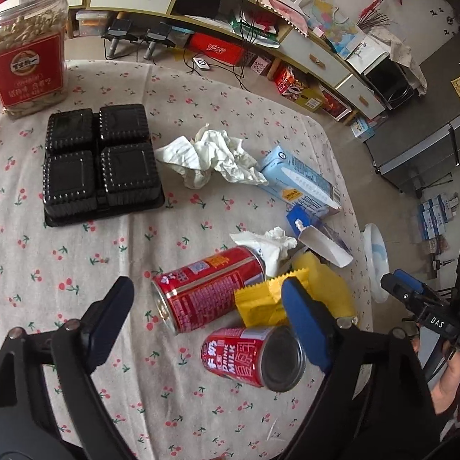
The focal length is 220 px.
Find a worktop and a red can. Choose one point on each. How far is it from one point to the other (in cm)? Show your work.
Worktop: pixel (21, 247), depth ~ 13.9 cm
Red can: pixel (212, 288), depth ~ 15.2 cm
Gap across the image ~ 16.9 cm
Depth gap = 15.2 - 13.9 = 1.3 cm
Total distance = sqrt(gap across the image**2 + depth gap**2) = sqrt(16.9**2 + 1.3**2) = 16.9 cm
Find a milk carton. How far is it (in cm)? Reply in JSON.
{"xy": [300, 184], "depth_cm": 23.5}
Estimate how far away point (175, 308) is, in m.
0.139
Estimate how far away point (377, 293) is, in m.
0.322
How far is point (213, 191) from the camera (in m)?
0.237
